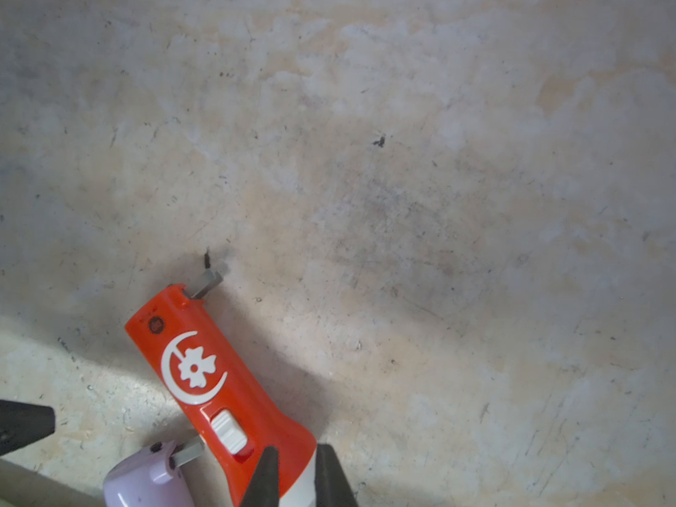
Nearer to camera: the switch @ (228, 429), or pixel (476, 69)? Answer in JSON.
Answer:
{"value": "switch @ (228, 429)"}
